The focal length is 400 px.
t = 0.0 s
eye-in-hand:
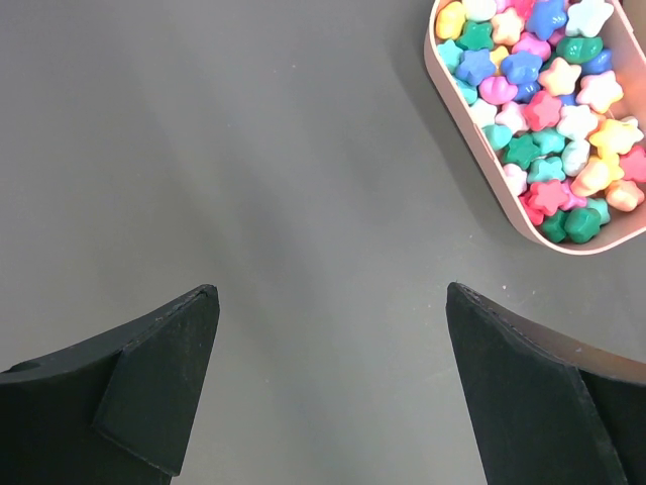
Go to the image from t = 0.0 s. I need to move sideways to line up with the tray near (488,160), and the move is 9.9cm right.
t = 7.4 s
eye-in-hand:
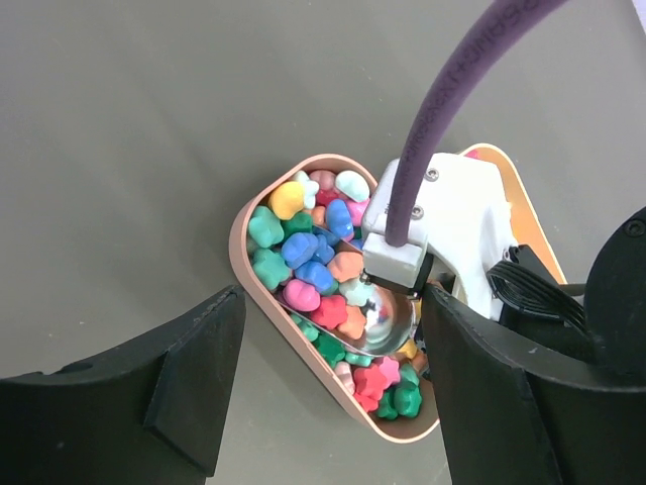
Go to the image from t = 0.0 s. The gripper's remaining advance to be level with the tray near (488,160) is 12.0cm.
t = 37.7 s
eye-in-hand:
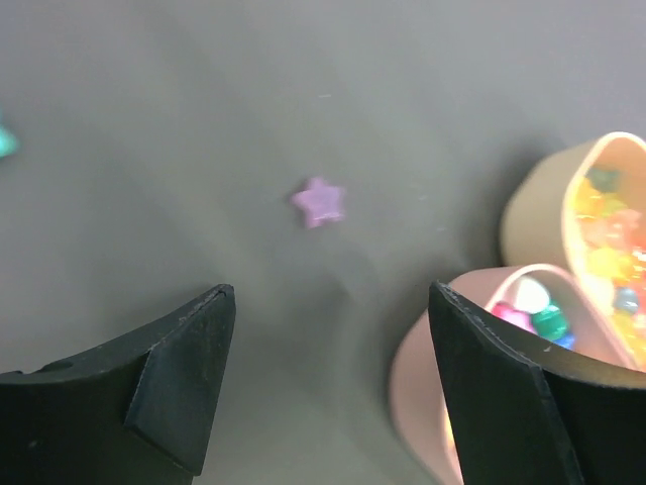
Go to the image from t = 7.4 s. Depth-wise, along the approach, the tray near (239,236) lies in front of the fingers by 6.3cm.
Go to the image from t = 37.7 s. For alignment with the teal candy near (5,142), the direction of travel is left.
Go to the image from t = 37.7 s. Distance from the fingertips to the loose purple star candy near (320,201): 4.3cm.
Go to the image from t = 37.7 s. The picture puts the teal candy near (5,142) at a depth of 12.4cm.
